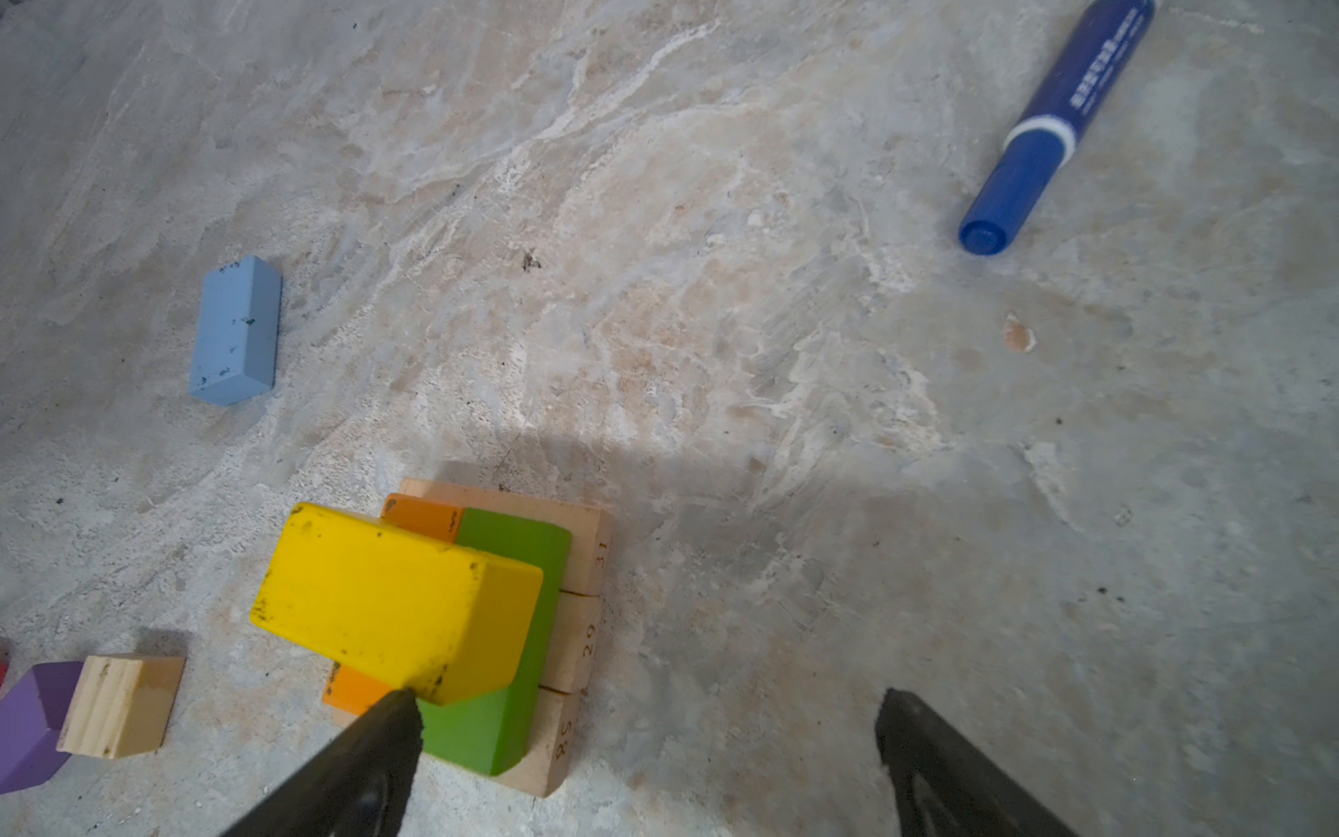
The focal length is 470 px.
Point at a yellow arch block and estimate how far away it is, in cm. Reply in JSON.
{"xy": [415, 608], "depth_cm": 10.1}
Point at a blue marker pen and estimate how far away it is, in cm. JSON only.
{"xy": [1048, 132], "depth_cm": 14.1}
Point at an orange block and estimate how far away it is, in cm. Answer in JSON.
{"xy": [429, 518], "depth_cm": 14.1}
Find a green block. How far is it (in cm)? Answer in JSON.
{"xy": [476, 734], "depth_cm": 11.9}
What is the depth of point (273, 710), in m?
0.168
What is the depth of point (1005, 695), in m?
0.120
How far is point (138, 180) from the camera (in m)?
0.289
